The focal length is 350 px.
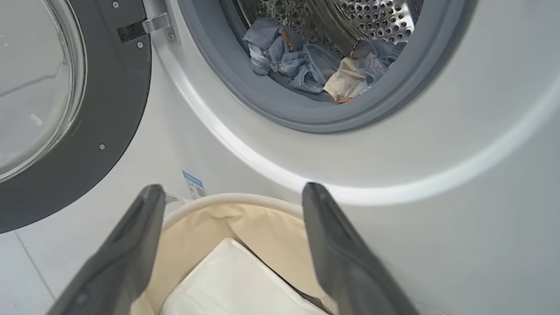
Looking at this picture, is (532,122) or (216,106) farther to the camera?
(216,106)

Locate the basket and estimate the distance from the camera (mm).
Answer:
(187,237), 479 mm

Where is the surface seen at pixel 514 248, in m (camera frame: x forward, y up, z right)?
(0.287, -0.070, 0.179)

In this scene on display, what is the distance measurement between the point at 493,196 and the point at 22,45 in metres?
0.476

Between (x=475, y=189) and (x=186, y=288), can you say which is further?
(x=186, y=288)

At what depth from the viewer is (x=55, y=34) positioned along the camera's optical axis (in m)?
0.360

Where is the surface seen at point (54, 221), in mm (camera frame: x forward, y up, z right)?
(811, -164, -571)

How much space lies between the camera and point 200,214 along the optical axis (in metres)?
0.485

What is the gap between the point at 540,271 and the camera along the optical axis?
28.3cm

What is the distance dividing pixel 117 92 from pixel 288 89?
228 millimetres

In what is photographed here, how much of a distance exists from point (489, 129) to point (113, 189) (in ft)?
2.885

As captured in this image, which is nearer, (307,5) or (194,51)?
(194,51)

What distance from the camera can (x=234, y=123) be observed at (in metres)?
0.486

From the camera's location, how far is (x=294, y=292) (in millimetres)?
490

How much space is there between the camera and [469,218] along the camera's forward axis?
29.8 cm

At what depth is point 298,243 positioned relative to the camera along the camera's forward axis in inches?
17.60

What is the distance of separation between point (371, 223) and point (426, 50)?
0.609ft

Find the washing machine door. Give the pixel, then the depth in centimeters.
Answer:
[118, 111], 44.8 centimeters

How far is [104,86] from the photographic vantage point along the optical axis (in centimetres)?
41.9
